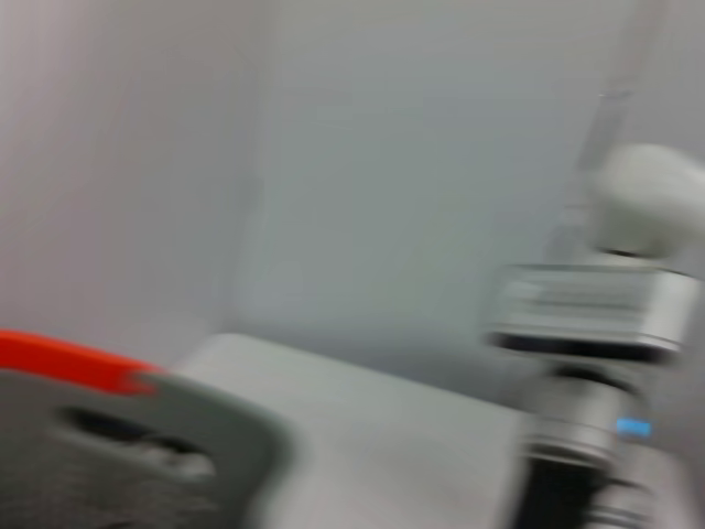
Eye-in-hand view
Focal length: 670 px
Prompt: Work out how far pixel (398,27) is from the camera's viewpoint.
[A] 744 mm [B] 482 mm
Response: A

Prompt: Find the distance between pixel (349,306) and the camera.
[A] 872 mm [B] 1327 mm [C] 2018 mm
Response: A

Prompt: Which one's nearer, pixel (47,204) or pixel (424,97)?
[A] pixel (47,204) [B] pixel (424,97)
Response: A

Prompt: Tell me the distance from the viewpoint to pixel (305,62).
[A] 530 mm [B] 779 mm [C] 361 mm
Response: B

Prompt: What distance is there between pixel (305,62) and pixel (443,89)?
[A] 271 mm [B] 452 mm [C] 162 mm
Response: C

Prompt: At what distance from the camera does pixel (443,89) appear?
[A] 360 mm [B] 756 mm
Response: B

